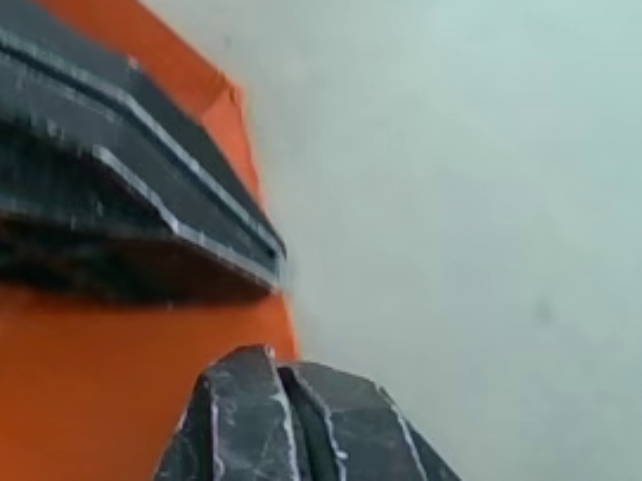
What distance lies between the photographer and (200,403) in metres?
0.084

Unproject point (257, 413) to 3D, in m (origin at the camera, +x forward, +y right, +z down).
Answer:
(0.078, -0.006, 0.015)

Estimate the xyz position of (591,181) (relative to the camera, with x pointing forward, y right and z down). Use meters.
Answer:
(0.126, 0.035, -0.008)

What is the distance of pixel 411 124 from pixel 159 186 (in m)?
0.046

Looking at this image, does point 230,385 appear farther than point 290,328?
No

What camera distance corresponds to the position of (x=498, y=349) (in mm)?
110

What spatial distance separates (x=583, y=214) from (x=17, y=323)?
0.072m

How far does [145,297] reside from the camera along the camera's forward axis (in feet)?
0.359

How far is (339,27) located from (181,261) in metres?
0.055

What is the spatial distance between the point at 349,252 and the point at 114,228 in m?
0.034

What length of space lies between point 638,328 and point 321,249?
38 millimetres

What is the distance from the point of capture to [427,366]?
0.108m

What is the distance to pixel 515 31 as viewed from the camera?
0.144 metres

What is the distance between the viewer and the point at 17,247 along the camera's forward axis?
0.097 metres

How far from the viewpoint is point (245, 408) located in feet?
0.259

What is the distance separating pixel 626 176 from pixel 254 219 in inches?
2.04

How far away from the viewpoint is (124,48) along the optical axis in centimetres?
13.2

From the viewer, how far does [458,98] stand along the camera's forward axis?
13.5 cm

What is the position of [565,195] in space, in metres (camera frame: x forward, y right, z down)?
(0.125, 0.031, -0.006)
